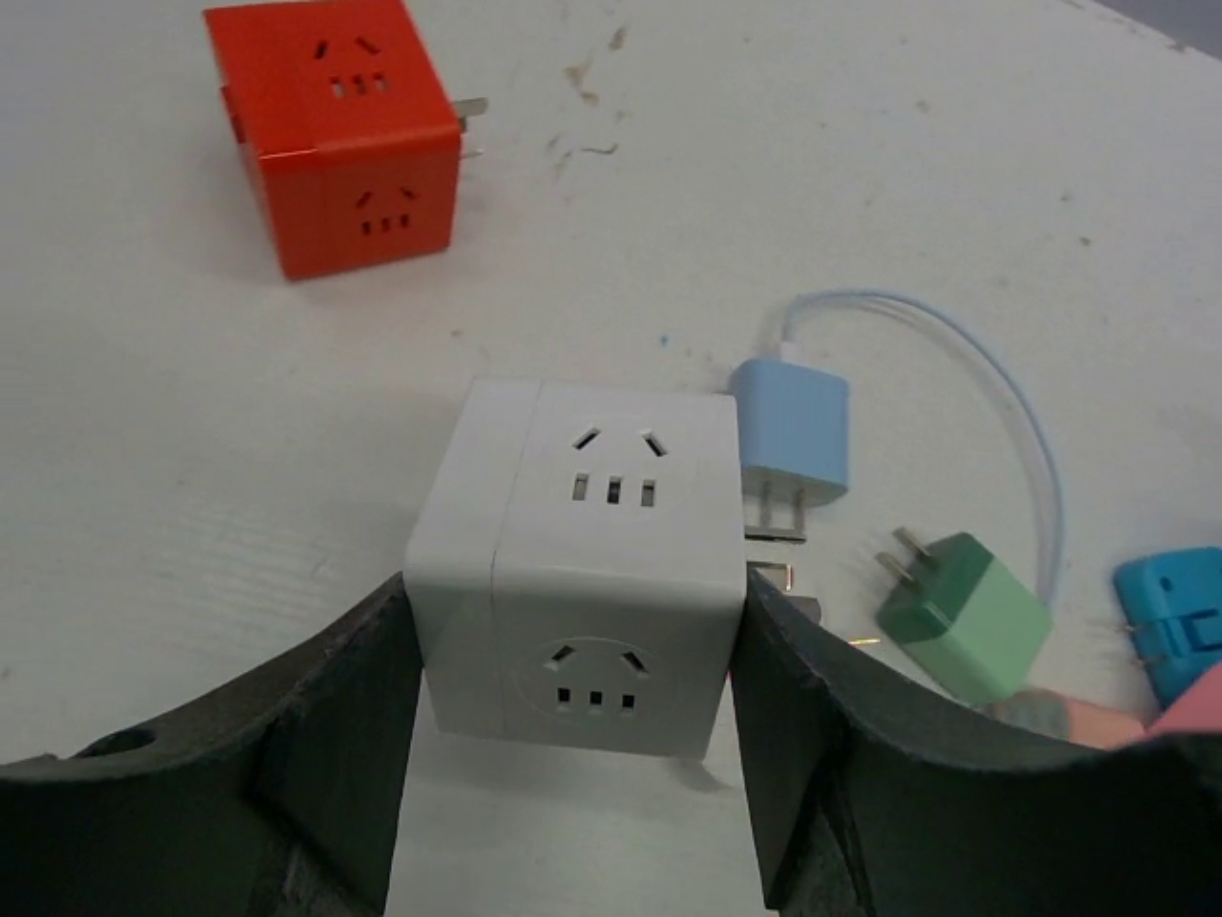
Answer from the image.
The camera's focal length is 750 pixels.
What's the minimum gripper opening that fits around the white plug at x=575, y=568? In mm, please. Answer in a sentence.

It measures about 56mm.

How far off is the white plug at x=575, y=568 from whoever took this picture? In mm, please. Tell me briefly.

About 124mm from the camera.

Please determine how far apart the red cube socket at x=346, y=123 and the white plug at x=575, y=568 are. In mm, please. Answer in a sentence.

They're about 159mm apart.

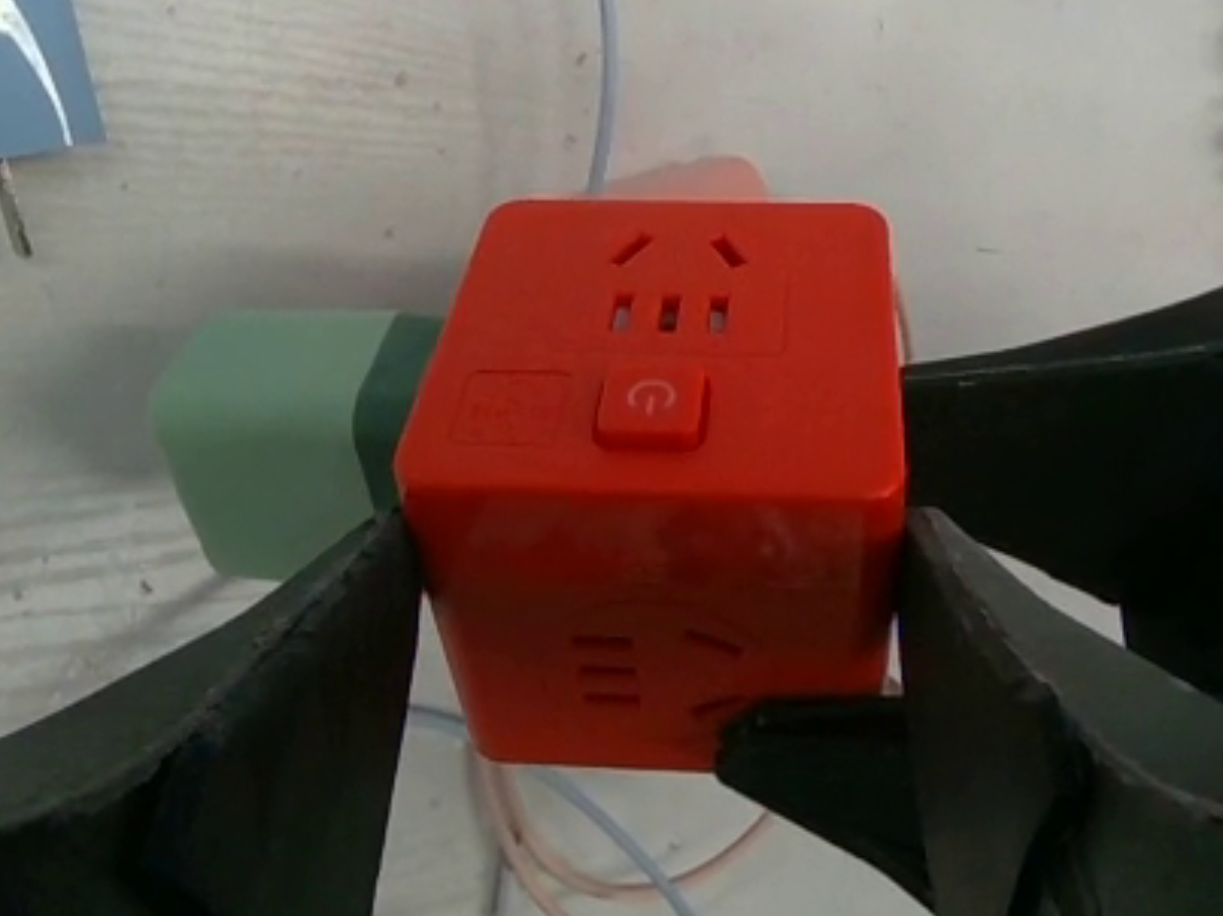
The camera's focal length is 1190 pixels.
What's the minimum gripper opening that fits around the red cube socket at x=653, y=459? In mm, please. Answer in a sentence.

It measures about 56mm.

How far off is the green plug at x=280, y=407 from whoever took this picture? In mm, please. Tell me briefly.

About 161mm from the camera.

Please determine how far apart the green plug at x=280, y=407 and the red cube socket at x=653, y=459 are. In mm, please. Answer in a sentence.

They're about 60mm apart.

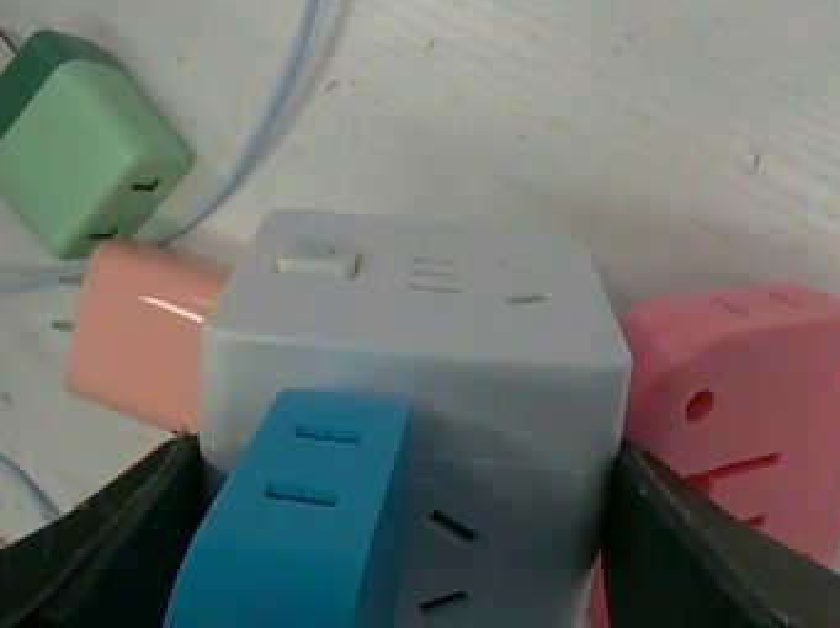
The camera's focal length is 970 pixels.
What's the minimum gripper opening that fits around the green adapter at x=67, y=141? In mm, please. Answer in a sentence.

It measures about 50mm.

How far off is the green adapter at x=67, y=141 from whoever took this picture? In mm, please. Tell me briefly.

About 235mm from the camera.

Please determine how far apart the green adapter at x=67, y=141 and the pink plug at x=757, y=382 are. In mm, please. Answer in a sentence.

They're about 170mm apart.

